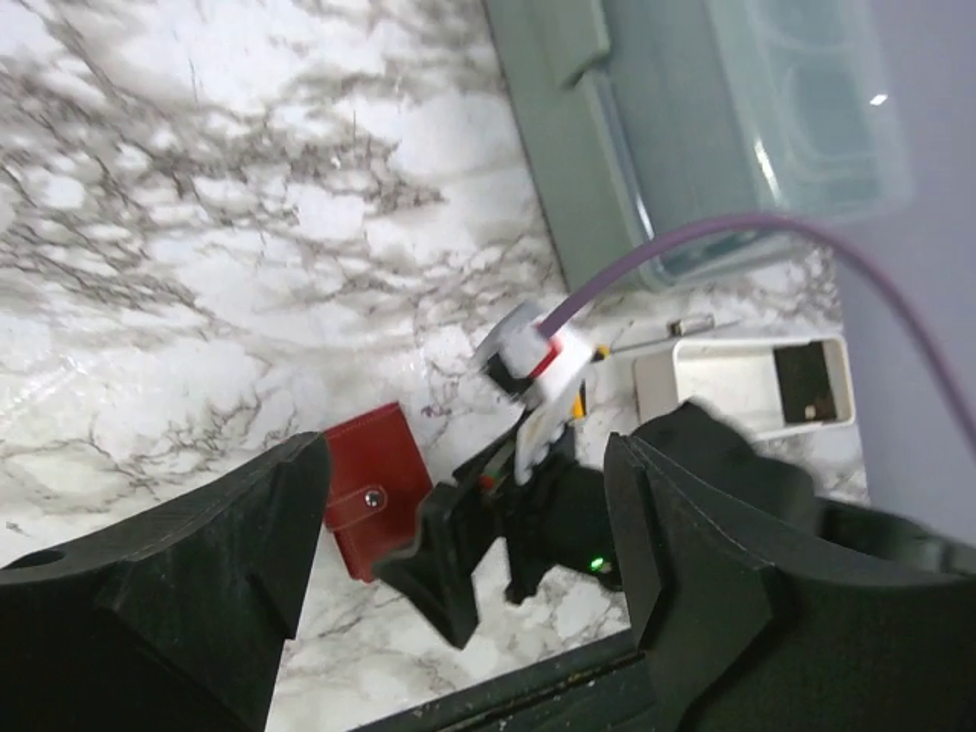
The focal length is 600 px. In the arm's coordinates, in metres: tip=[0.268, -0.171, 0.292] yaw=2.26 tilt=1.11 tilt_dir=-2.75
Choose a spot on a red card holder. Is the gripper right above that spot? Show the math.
Red card holder: at (382, 481)
Going straight down, the gripper lands at: (264, 461)
Offset right in the picture ≈ 0.074 m
Offset up in the picture ≈ -0.013 m
Picture right, in the arm's axes = (cos(yaw), sin(yaw)) = (cos(2.26), sin(2.26)) = (-0.636, 0.772)
Picture up, in the arm's axes = (-sin(yaw), cos(yaw)) = (-0.772, -0.636)
Move = offset right · picture right + offset up · picture up = 0.074 · (-0.636, 0.772) + (-0.013) · (-0.772, -0.636) = (-0.037, 0.065) m
Target = tip + move = (0.268, -0.171) + (-0.037, 0.065) = (0.231, -0.106) m
Distance to move = √((-0.037)² + 0.065²) = 0.075 m
Lined up (within 0.02 m)? 0.075 ≥ 0.02, so no
